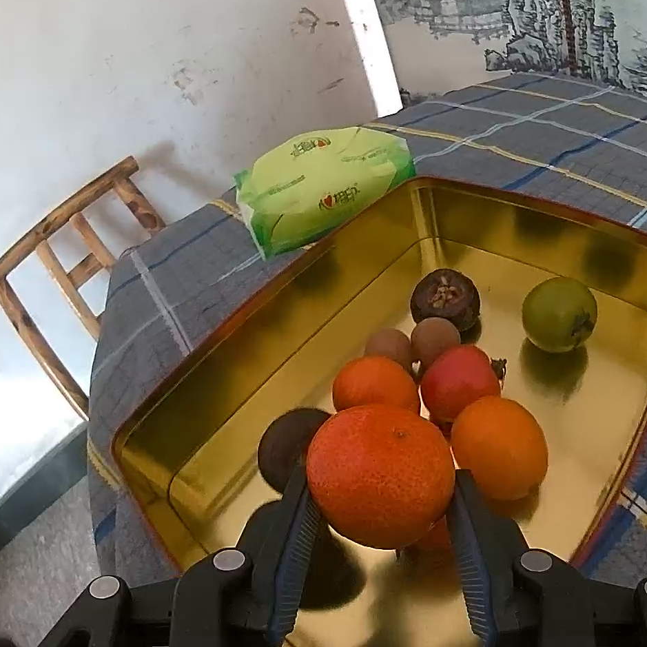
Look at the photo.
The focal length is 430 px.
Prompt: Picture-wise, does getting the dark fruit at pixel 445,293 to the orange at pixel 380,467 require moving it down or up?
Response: down

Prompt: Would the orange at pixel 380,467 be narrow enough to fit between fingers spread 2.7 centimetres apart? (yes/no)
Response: No

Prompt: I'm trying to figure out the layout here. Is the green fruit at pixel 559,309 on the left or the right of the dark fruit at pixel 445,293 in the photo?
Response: right

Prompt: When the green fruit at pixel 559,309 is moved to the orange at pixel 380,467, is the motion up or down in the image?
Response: down

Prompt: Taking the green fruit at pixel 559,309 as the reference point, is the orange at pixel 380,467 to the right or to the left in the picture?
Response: left

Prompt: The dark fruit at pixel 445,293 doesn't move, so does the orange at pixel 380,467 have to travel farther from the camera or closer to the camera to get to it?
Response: farther

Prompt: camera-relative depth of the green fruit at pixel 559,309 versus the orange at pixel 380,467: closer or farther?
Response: farther

